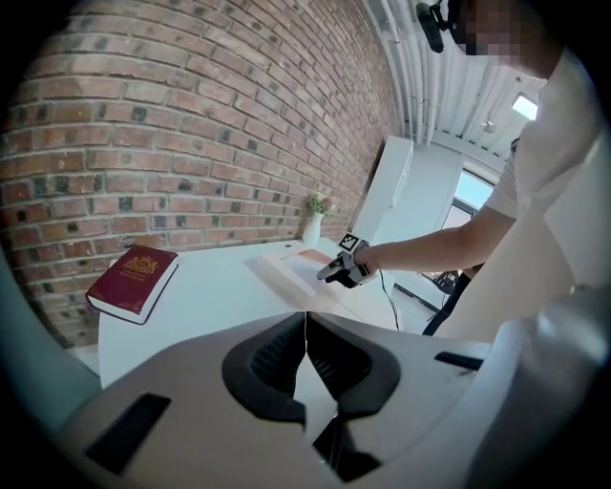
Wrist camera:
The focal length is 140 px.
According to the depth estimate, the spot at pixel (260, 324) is 3.4 inches from the camera.
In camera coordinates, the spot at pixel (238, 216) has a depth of 22.0 inches.
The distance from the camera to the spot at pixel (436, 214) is 80.2 inches.
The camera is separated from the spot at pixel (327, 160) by 32.5 inches.
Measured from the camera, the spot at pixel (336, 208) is 48.2 inches away.
